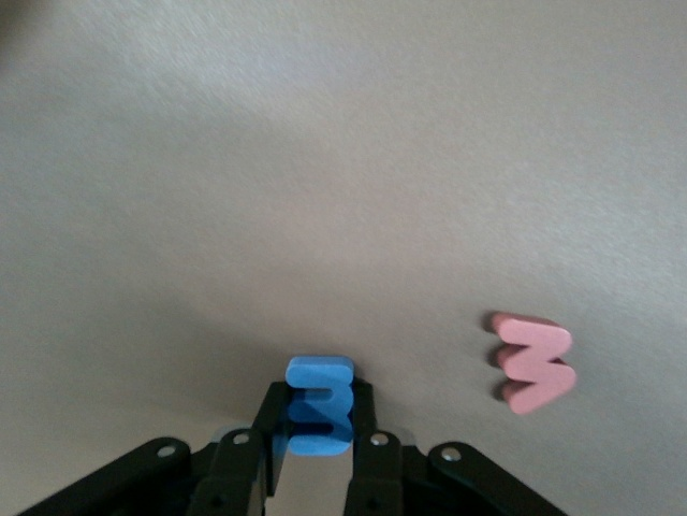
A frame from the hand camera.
How far away does the point at x=657, y=446 sit from the point where this was shot? A rough figure will do. Reply in plain English.
Answer: The point at x=657, y=446 sits 16 cm from the camera.
What is the depth value of the point at x=162, y=134? A rough figure will do. Reply in plain English.
Answer: The depth of the point at x=162, y=134 is 14 cm.
From this vantage point, how far off is the point at x=596, y=60? A rough figure will do. Reply in plain English.
Answer: The distance between the lens and the point at x=596, y=60 is 13 cm.
What depth would a depth sensor at the camera report for the point at x=115, y=194? A rough figure will do. Reply in plain English.
Answer: The depth at the point at x=115, y=194 is 15 cm.
How far does the point at x=279, y=238 lie from the point of view of this shot? A rough figure will do. Reply in plain English.
Answer: The point at x=279, y=238 lies at roughly 15 cm from the camera.
Looking at this photo, what's the depth of the point at x=22, y=182? A rough figure will do. Reply in plain English.
Answer: The point at x=22, y=182 has a depth from the camera of 15 cm.
Check whether the distance from the camera to the point at x=396, y=183 exceeds 20 cm.
Answer: No
